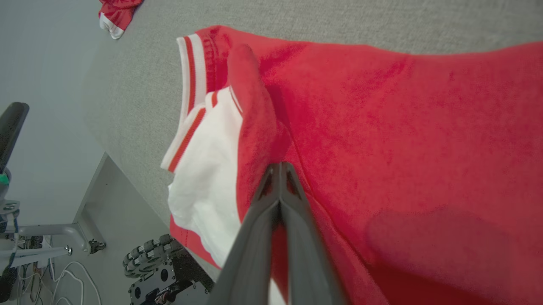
Pixel (489, 266) is it farther from camera than pixel (318, 94)? Answer yes or no.
Answer:
no
How far is pixel (505, 186) from where the picture was taken? [mm] Answer in a sentence.
Answer:
The estimated depth of pixel (505, 186) from the camera is 76 millimeters.
pixel (242, 171) vs pixel (351, 40), which is further away
Answer in a sentence.
Answer:
Of pixel (242, 171) and pixel (351, 40), the one farther from the camera is pixel (351, 40).
How far is pixel (342, 109) from where the picture was taken? [mm] Answer in a sentence.
Answer:
Seen from the camera, pixel (342, 109) lies at a depth of 113 millimeters.
